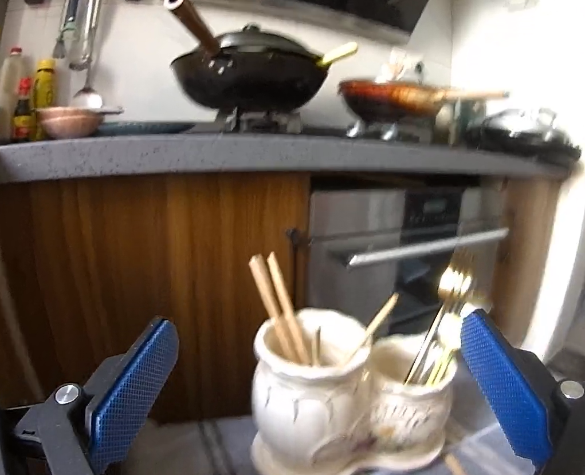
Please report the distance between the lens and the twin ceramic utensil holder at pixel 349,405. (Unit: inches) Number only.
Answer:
9.0
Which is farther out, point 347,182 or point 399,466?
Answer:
point 347,182
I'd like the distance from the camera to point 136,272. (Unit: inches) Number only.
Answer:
17.7
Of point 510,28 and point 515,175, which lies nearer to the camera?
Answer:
point 515,175
